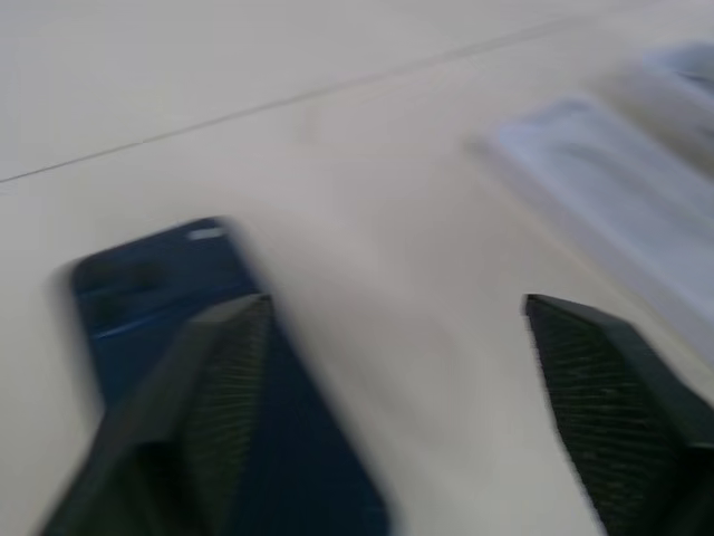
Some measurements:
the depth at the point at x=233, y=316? about 8.2 cm
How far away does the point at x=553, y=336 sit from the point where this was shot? about 8.9 cm
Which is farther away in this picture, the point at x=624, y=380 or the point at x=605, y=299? the point at x=605, y=299
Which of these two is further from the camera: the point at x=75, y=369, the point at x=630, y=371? the point at x=75, y=369
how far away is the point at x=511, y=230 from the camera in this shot about 21.5 cm
